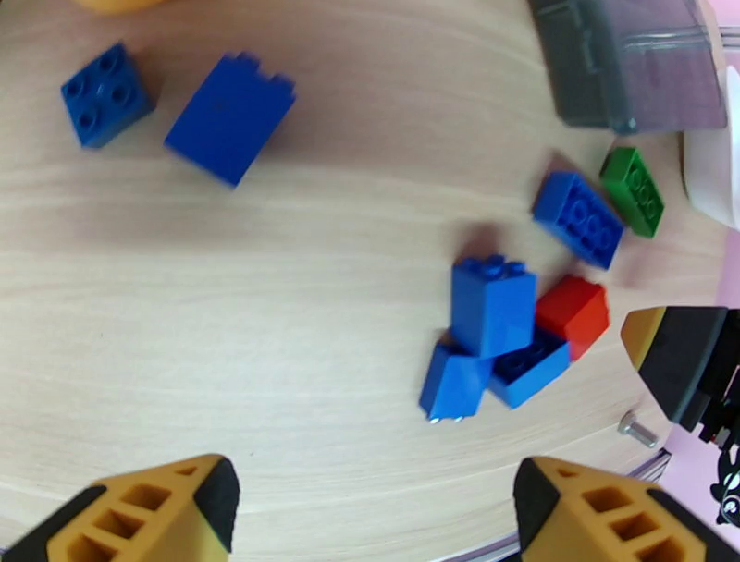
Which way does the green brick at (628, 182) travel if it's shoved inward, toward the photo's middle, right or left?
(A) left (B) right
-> (A)
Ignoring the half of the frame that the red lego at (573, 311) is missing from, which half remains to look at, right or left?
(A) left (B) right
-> (B)
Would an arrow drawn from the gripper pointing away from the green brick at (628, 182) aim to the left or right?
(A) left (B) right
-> (A)
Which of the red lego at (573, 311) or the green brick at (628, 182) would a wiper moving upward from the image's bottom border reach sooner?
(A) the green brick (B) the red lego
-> (B)
